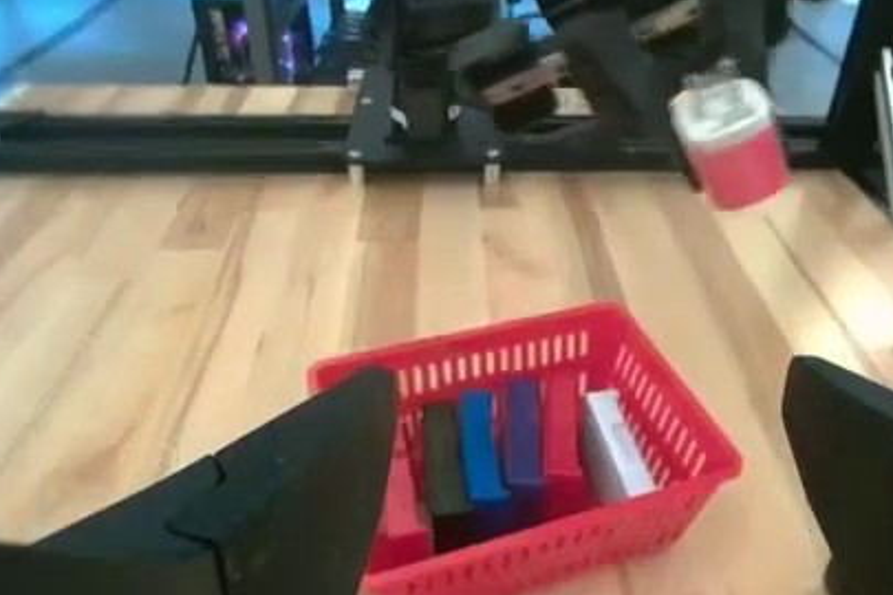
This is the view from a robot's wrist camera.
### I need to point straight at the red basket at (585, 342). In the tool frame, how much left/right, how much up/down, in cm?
right by 1.5 centimetres / down by 10.3 centimetres

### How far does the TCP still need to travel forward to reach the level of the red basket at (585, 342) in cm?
22.4 centimetres

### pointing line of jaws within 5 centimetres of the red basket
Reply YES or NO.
NO

